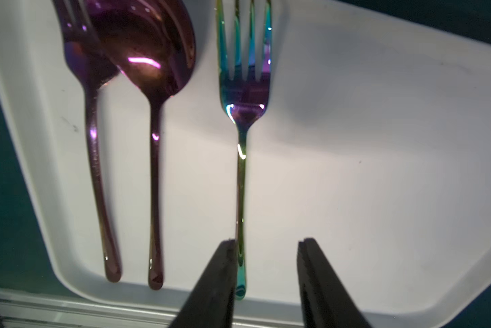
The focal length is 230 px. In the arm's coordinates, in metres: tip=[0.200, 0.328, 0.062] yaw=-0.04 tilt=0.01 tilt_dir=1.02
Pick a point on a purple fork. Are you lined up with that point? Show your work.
Purple fork: at (92, 132)
Going straight down, the gripper lands at: (269, 183)
Error right in the image ≈ -0.094 m
Error up in the image ≈ 0.034 m
Image right, in the arm's axes = (cos(yaw), sin(yaw)) = (cos(-0.04), sin(-0.04)) = (0.999, -0.040)
Image up, in the arm's axes = (-sin(yaw), cos(yaw)) = (0.040, 0.999)
Move = error right × image right + error up × image up = -0.094 × (0.999, -0.040) + 0.034 × (0.040, 0.999) = (-0.093, 0.038) m
Goal = tip + move = (0.200, 0.328) + (-0.093, 0.038) = (0.107, 0.366) m
Distance to move = √((-0.093)² + 0.038²) = 0.100 m
Lined up (within 0.02 m)? 0.100 ≥ 0.02, so no
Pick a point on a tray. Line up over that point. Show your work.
Tray: at (394, 145)
Going straight down, the gripper lands at: (269, 183)
Error right in the image ≈ 0.069 m
Error up in the image ≈ 0.025 m
Image right, in the arm's axes = (cos(yaw), sin(yaw)) = (cos(-0.04), sin(-0.04)) = (0.999, -0.040)
Image up, in the arm's axes = (-sin(yaw), cos(yaw)) = (0.040, 0.999)
Move = error right × image right + error up × image up = 0.069 × (0.999, -0.040) + 0.025 × (0.040, 0.999) = (0.070, 0.022) m
Goal = tip + move = (0.200, 0.328) + (0.070, 0.022) = (0.270, 0.350) m
Distance to move = √(0.070² + 0.022²) = 0.073 m
Lined up to begin with (within 0.02 m)? 0.073 ≥ 0.02, so no
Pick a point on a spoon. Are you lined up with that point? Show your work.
Spoon: at (139, 29)
Going straight down, the gripper lands at: (269, 183)
Error right in the image ≈ -0.052 m
Error up in the image ≈ 0.081 m
Image right, in the arm's axes = (cos(yaw), sin(yaw)) = (cos(-0.04), sin(-0.04)) = (0.999, -0.040)
Image up, in the arm's axes = (-sin(yaw), cos(yaw)) = (0.040, 0.999)
Move = error right × image right + error up × image up = -0.052 × (0.999, -0.040) + 0.081 × (0.040, 0.999) = (-0.049, 0.083) m
Goal = tip + move = (0.200, 0.328) + (-0.049, 0.083) = (0.151, 0.411) m
Distance to move = √((-0.049)² + 0.083²) = 0.096 m
Lined up (within 0.02 m)? 0.096 ≥ 0.02, so no
